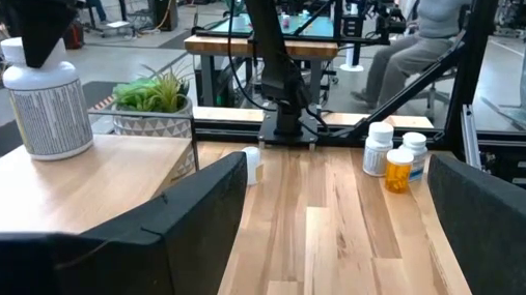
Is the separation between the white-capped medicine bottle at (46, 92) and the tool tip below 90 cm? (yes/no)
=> Yes.
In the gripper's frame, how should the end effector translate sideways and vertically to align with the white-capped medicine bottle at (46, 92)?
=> 29.3 cm to the left / 4.5 cm down.
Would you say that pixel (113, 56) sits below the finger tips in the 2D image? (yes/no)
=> No.
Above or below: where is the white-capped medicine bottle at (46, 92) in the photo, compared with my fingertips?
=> Above.
